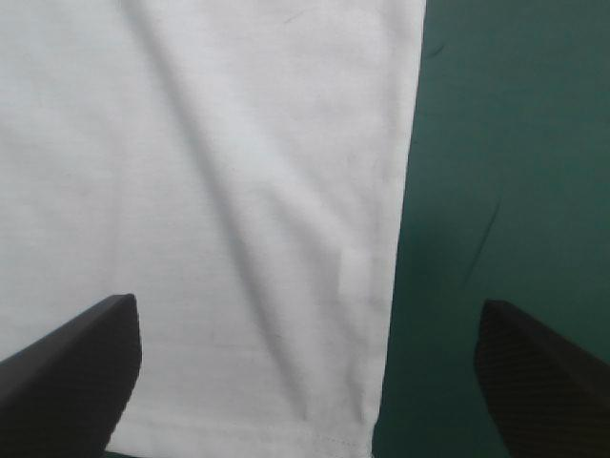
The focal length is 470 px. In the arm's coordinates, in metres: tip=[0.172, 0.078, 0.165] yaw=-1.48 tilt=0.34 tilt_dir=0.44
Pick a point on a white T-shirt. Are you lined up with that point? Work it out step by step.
White T-shirt: at (204, 152)
Going straight down, the gripper lands at: (329, 270)
Gap right in the picture ≈ -0.057 m
Gap up in the picture ≈ 0.051 m
Picture right, in the arm's axes = (cos(yaw), sin(yaw)) = (cos(-1.48), sin(-1.48)) = (0.091, -0.996)
Picture up, in the arm's axes = (-sin(yaw), cos(yaw)) = (0.996, 0.091)
Move = gap right × picture right + gap up × picture up = -0.057 × (0.091, -0.996) + 0.051 × (0.996, 0.091) = (0.046, 0.061) m
New position = tip + move = (0.172, 0.078) + (0.046, 0.061) = (0.218, 0.139) m
Distance to move = √(0.046² + 0.061²) = 0.076 m
Lined up (within 0.02 m)? 0.076 ≥ 0.02, so no
